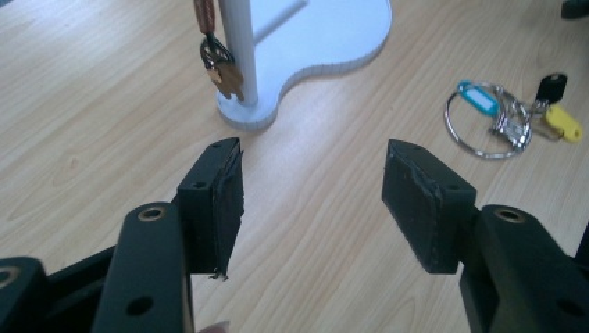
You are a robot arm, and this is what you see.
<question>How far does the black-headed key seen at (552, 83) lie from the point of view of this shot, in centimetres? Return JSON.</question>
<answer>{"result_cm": 32.0}</answer>
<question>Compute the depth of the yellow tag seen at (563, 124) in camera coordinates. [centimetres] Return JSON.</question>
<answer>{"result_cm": 30.3}</answer>
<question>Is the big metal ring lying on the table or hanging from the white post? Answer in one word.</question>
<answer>Table</answer>
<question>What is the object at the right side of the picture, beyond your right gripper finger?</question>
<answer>A large key ring with keys and tags</answer>
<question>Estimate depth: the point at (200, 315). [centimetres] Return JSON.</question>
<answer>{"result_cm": 22.7}</answer>
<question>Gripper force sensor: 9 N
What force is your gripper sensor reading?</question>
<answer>Your gripper force sensor reads 9 N.</answer>
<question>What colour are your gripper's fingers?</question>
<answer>Your gripper's fingers are black.</answer>
